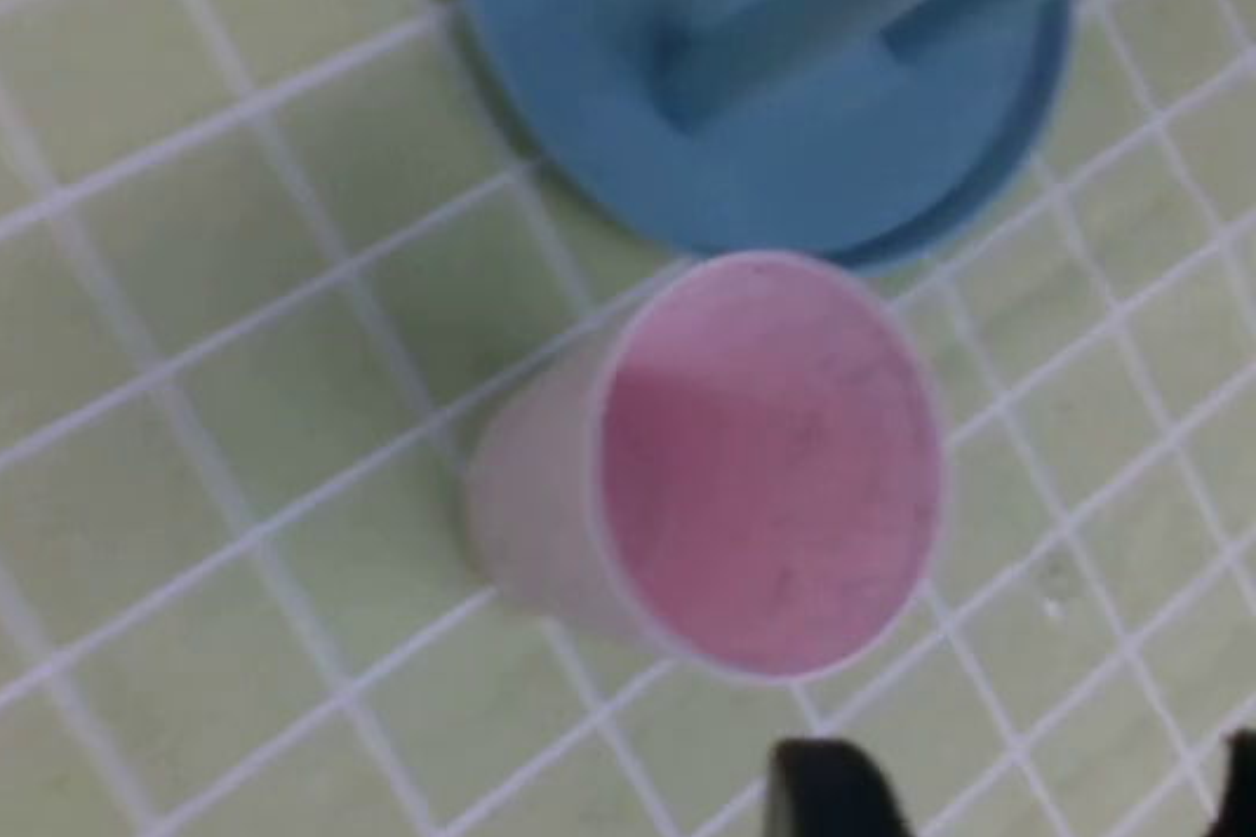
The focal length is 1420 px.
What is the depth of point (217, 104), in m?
0.31
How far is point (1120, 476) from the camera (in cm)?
40.0
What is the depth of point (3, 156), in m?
0.29
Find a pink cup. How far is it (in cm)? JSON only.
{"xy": [709, 487], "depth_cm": 31.3}
